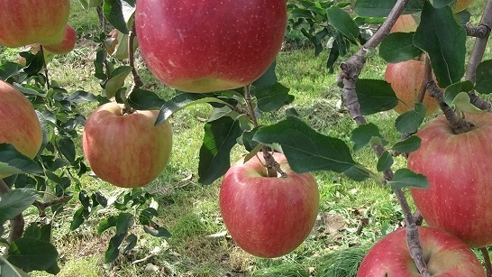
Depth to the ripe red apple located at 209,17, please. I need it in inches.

20.5 inches

